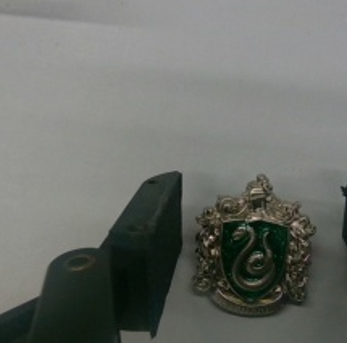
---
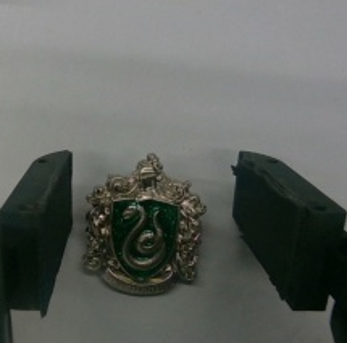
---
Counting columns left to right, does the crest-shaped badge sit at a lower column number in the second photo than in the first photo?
yes
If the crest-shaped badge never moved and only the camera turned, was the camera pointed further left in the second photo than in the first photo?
no
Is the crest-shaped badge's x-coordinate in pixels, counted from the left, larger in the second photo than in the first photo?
no
